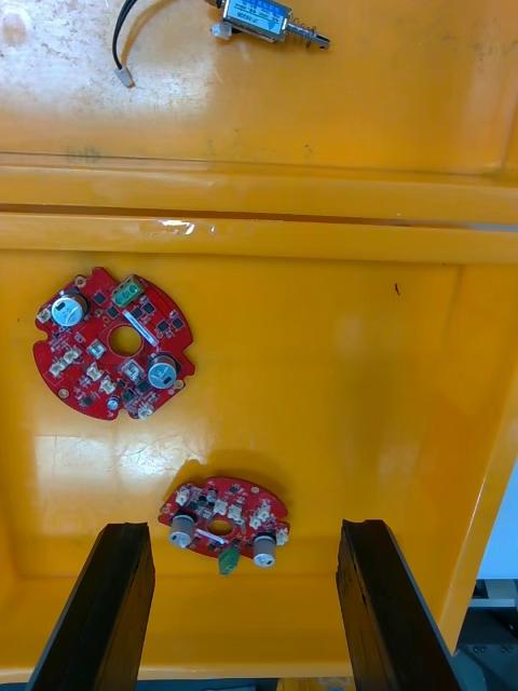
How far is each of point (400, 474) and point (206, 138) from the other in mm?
257

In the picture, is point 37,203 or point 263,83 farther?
point 263,83

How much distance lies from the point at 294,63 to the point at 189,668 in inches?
14.89

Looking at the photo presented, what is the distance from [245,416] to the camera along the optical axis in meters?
0.28

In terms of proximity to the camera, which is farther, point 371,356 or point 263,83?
point 371,356

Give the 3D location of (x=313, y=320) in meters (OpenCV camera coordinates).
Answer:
(0.040, -0.009, 0.260)

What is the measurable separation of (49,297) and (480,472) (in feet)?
0.87

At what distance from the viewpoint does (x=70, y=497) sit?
0.30 metres

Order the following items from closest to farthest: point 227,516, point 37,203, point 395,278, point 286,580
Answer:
1. point 37,203
2. point 395,278
3. point 227,516
4. point 286,580

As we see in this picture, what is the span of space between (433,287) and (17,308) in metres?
0.25

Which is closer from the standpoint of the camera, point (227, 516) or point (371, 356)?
point (371, 356)

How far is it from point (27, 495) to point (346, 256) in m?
0.28

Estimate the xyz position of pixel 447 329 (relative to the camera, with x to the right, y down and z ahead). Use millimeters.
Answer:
(124, -3, 264)

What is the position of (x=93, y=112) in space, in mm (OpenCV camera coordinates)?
(-80, -114, 216)

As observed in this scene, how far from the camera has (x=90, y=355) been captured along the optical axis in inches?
9.92

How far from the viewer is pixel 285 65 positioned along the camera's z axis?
0.694ft

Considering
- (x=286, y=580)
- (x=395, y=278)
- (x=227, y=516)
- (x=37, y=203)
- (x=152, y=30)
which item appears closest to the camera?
(x=37, y=203)

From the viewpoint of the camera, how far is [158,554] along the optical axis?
32.6 cm

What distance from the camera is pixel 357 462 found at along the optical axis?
301 mm

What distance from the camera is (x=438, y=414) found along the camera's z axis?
0.907 feet

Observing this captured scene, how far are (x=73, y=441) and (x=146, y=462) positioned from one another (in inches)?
2.00

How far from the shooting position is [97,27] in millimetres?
203

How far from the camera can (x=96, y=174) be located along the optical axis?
0.553ft
